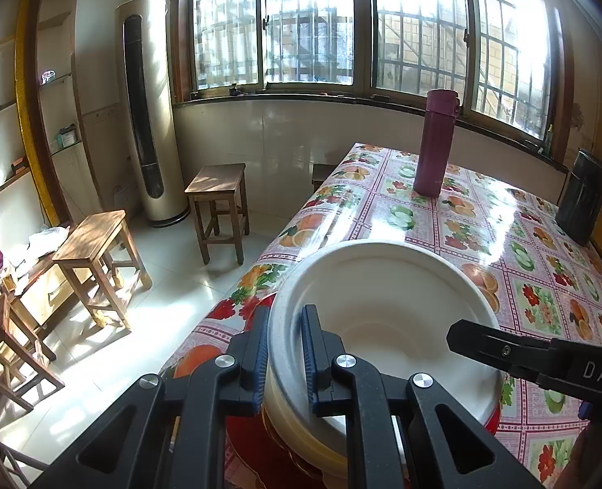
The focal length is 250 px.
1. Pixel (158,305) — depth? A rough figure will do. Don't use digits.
one hundred thirteen centimetres
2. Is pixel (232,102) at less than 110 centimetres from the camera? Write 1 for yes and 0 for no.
0
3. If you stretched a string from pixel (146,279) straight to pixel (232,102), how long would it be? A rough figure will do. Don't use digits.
one hundred twenty-one centimetres
